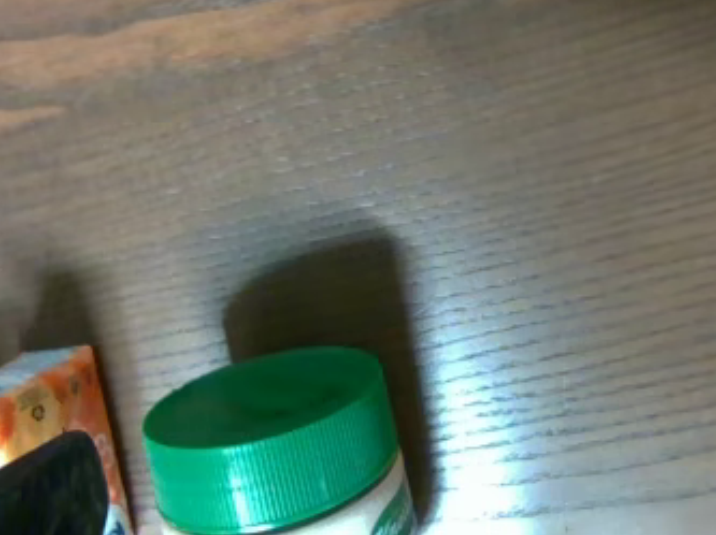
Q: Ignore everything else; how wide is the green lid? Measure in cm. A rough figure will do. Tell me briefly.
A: Approximately 6 cm.
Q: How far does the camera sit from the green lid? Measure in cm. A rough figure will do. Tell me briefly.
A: 16 cm or so.
